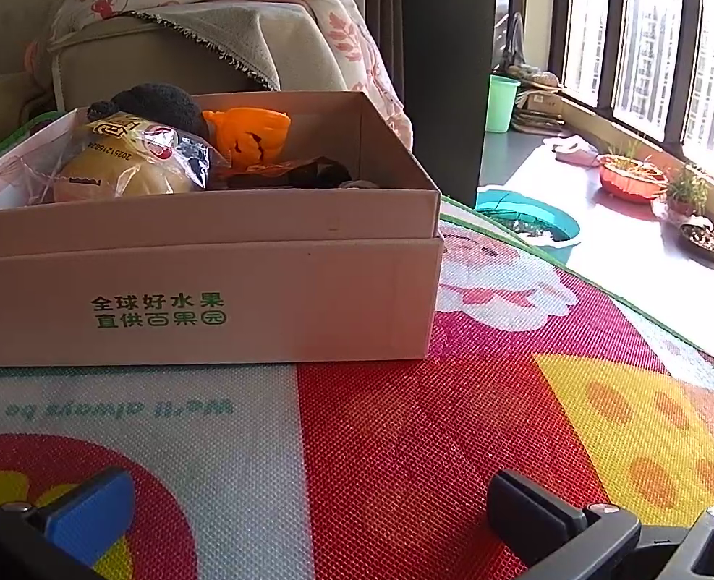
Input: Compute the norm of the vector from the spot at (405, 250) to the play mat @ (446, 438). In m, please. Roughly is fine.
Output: 0.06m
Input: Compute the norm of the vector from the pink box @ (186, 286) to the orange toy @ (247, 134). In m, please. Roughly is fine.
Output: 0.14m
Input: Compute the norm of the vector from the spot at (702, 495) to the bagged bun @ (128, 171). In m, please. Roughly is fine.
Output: 0.26m
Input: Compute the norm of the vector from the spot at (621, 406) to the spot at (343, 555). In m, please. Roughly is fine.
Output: 0.13m
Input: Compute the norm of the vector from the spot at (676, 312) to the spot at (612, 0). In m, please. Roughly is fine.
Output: 2.22m
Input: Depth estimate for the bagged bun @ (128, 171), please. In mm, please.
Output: 202mm
